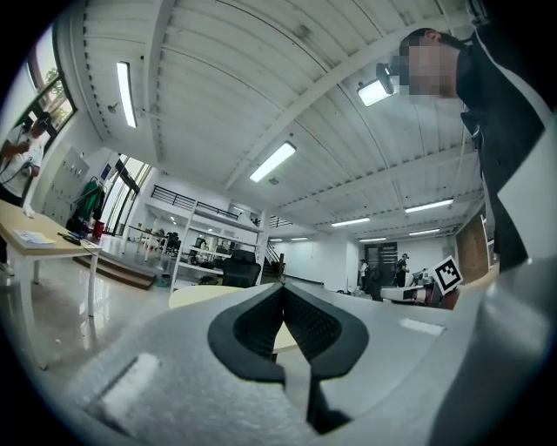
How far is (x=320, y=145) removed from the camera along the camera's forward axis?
1.863 m

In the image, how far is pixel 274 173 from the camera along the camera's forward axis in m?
2.762

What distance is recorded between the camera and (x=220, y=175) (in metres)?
3.086

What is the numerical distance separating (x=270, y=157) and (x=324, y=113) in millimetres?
945

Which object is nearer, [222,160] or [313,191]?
[222,160]

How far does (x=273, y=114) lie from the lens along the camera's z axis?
1475 millimetres

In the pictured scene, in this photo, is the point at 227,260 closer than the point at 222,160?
Yes

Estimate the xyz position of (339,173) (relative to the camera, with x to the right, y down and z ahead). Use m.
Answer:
(1.214, -0.897, 2.401)

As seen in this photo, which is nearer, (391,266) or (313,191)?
(313,191)

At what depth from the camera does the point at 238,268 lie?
1.625 metres

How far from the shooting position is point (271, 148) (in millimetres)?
2084

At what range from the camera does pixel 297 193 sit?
3.440 m

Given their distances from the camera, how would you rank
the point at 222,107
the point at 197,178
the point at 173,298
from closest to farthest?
the point at 173,298
the point at 222,107
the point at 197,178

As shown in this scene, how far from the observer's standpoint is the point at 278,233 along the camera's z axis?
19.139 feet

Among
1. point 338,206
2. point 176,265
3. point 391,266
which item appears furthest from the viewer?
point 391,266

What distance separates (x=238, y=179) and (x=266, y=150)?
131.5 centimetres

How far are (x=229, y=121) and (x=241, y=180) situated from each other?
1650 mm

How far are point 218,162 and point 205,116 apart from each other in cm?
114.6

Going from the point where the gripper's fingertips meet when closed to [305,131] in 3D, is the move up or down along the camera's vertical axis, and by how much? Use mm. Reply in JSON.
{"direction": "up", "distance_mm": 1309}

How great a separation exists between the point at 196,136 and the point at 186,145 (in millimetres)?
428

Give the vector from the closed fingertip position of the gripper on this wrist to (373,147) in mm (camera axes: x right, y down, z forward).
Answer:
(1467, -1160, 1518)

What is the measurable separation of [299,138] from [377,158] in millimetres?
1356

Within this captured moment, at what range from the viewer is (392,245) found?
4.502m

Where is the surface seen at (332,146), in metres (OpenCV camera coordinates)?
(0.851, -1.137, 1.832)

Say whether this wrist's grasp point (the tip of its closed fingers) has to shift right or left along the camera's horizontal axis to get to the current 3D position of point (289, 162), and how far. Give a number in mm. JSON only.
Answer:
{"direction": "right", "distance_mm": 189}

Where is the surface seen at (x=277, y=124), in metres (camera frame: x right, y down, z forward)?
(-0.024, -1.270, 1.535)

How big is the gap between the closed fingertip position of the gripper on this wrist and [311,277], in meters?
5.805
